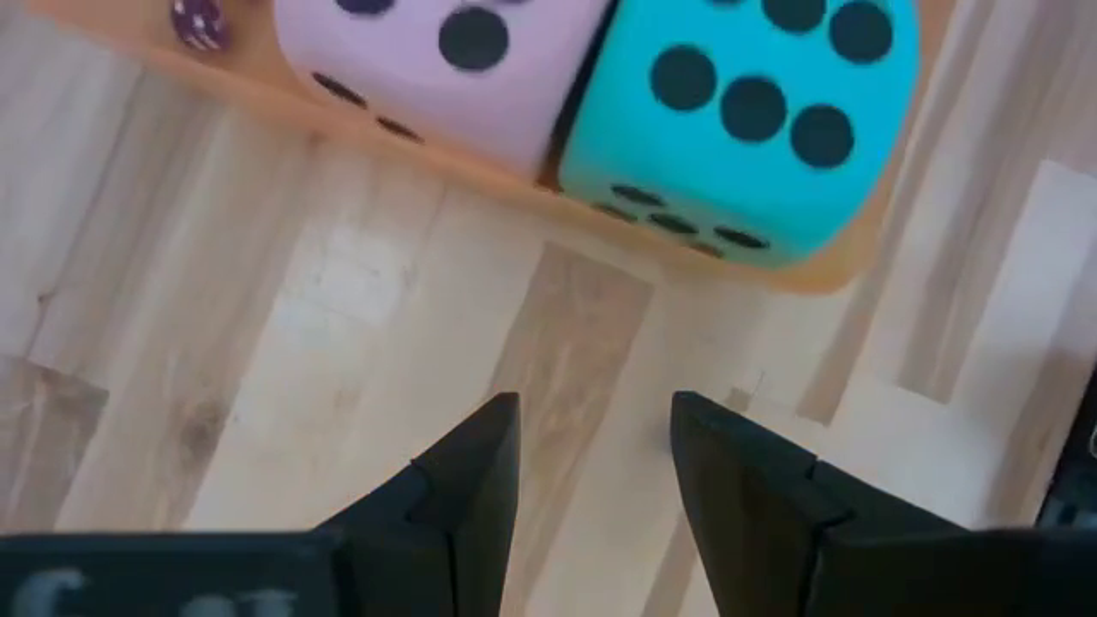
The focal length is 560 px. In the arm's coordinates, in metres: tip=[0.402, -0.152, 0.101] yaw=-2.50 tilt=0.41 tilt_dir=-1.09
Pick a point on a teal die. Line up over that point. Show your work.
Teal die: at (744, 119)
Spot straight below the gripper: (561, 378)
Offset right in the image ~ 0.040 m
Offset up in the image ~ 0.069 m
Image right, in the arm's axes = (cos(yaw), sin(yaw)) = (cos(-2.50), sin(-2.50)) = (-0.801, -0.598)
Image up, in the arm's axes = (-sin(yaw), cos(yaw)) = (0.598, -0.801)
Move = offset right * image right + offset up * image up = 0.040 * (-0.801, -0.598) + 0.069 * (0.598, -0.801) = (0.009, -0.079) m
New position = tip + move = (0.402, -0.152) + (0.009, -0.079) = (0.411, -0.231) m
Distance to move = sqrt(0.009**2 + (-0.079)**2) = 0.080 m
Lined up to begin with (within 0.02 m)? 0.080 >= 0.02, so no
